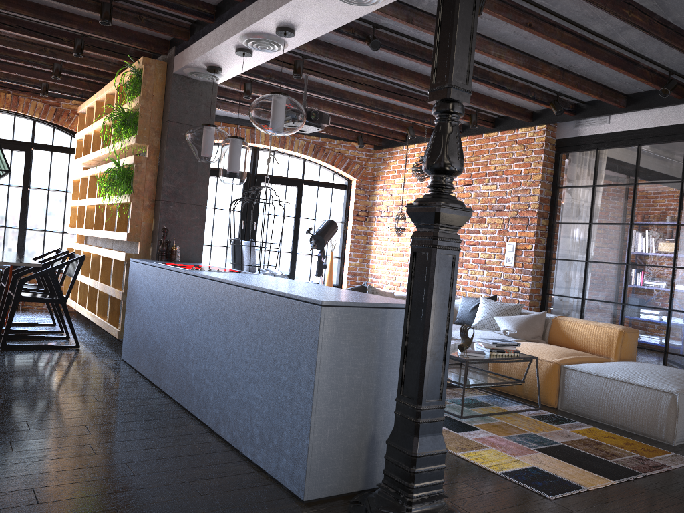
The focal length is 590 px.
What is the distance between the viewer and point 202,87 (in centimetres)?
511

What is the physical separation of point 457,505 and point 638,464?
1.41m

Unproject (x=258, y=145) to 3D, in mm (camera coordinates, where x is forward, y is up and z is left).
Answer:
(8221, 1588, 1163)

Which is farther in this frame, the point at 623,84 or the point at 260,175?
the point at 260,175

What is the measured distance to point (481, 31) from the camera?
4267 mm

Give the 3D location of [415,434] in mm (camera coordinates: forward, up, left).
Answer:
(2323, -683, -287)

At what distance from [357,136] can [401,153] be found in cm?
65

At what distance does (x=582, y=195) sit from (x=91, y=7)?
15.5 feet

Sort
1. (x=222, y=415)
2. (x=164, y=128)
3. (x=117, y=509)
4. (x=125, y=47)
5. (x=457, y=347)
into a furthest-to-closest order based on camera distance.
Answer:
(x=125, y=47) > (x=164, y=128) > (x=457, y=347) > (x=222, y=415) > (x=117, y=509)

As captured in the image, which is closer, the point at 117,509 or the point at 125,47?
the point at 117,509

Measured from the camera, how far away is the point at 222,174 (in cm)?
416

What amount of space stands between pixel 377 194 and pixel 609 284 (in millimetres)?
3669

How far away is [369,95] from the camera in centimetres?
624

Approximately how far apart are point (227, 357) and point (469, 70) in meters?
1.86

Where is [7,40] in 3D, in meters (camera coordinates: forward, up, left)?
(5.31, 1.97, 3.00)

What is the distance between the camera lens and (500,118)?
21.7ft

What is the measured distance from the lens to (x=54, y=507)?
7.24 feet

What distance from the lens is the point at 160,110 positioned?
5.07 metres

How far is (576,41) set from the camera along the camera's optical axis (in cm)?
412

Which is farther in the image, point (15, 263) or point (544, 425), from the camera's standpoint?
point (15, 263)

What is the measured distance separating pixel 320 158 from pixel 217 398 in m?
5.58

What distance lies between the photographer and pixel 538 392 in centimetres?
439

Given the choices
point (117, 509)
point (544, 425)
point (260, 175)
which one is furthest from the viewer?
point (260, 175)
